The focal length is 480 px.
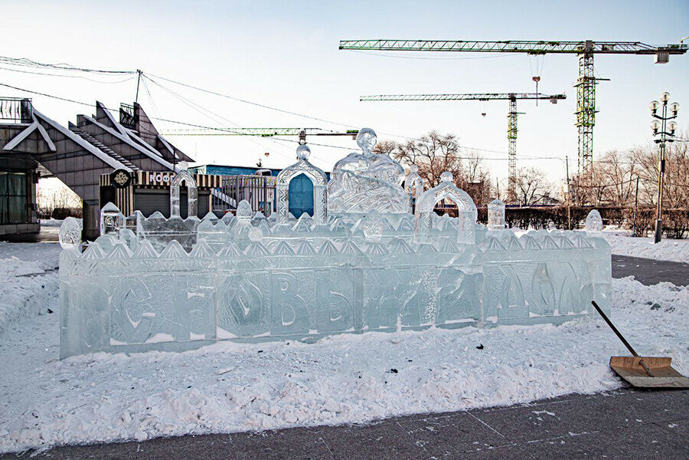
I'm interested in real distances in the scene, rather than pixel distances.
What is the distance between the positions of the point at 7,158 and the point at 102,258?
21.3 meters

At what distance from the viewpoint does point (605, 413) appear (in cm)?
373

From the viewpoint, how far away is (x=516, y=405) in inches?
153

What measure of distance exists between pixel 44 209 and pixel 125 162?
44.8 m

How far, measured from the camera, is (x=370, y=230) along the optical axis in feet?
21.1

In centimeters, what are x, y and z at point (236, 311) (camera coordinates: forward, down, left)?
(514, 87, 115)

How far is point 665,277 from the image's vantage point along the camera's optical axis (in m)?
11.3

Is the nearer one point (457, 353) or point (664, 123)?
point (457, 353)

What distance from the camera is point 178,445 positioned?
318 centimetres

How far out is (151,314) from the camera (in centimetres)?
492

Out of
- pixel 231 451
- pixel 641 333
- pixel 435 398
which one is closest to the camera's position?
pixel 231 451

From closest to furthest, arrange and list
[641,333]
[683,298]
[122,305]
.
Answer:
[122,305] → [641,333] → [683,298]

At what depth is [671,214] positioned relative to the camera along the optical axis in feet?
72.2

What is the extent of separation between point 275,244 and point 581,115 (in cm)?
5743

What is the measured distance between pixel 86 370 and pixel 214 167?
30.5 meters

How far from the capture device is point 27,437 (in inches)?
127

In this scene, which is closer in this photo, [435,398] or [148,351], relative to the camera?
[435,398]

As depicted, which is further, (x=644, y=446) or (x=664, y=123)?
(x=664, y=123)

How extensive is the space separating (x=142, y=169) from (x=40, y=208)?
44.1 meters

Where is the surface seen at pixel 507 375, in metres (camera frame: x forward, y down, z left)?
(4.26, 1.28, -1.44)

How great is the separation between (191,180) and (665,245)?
15894 millimetres

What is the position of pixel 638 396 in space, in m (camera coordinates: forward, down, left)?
(4.07, 1.40, -2.48)

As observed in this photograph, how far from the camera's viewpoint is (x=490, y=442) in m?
3.26
